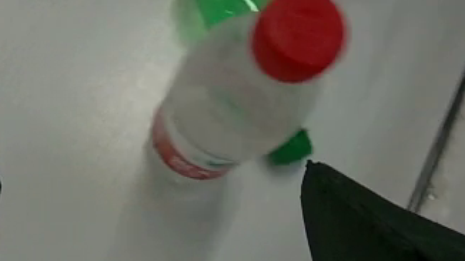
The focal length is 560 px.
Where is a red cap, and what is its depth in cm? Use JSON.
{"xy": [298, 33], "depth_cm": 19.0}
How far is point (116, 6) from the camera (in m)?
0.423
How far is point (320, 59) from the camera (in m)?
0.189
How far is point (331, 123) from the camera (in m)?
0.418
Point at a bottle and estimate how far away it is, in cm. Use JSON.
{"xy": [241, 94], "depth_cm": 23.2}
